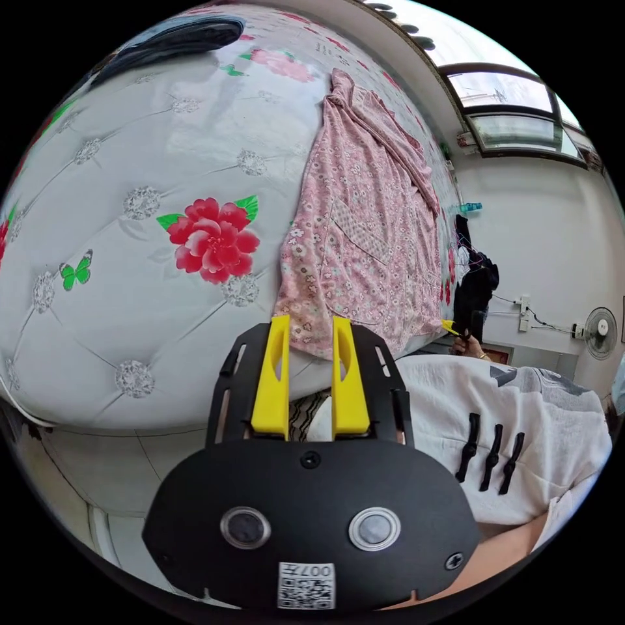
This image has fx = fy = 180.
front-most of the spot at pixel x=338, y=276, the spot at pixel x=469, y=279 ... the spot at pixel x=338, y=276
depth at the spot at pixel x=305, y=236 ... 18.1 cm
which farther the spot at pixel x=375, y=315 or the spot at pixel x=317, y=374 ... the spot at pixel x=375, y=315
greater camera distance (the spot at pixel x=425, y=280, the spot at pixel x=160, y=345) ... the spot at pixel x=425, y=280
